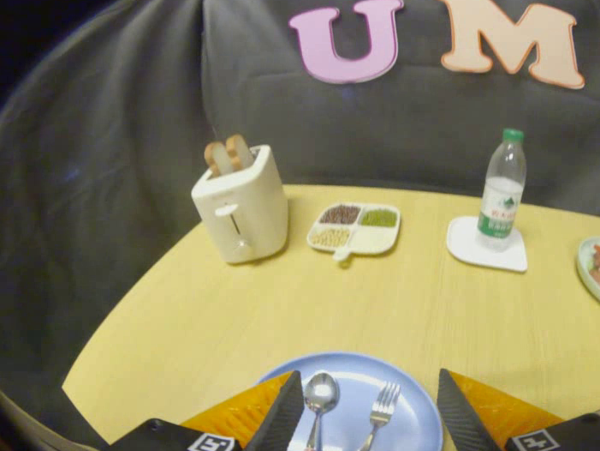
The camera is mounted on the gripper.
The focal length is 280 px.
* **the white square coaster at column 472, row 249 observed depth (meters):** 0.412
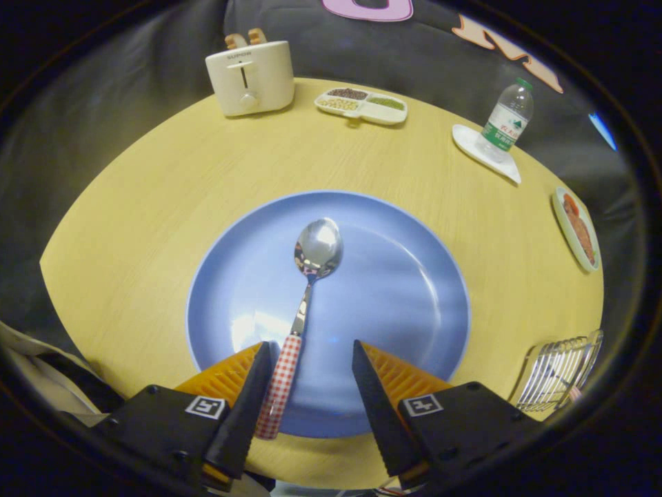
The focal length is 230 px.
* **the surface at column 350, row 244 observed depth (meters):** 0.189
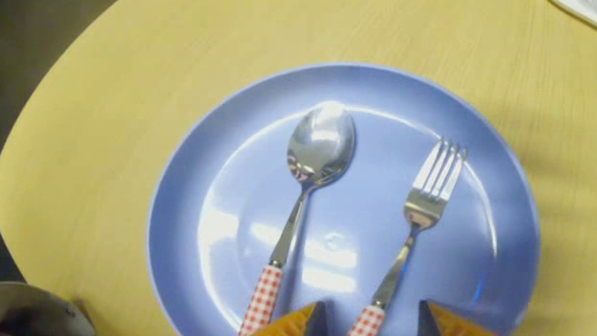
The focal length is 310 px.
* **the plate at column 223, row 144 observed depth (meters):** 0.192
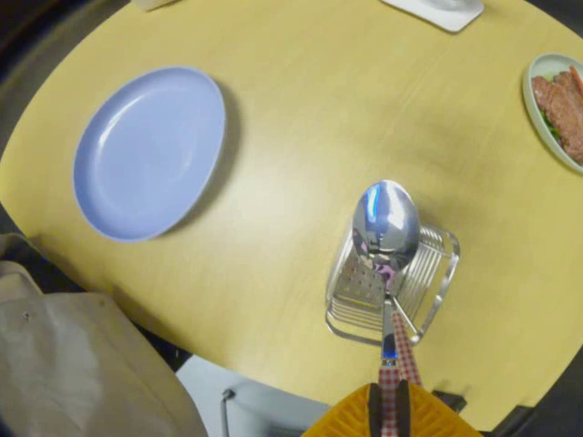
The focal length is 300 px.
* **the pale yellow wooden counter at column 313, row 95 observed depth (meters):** 0.299
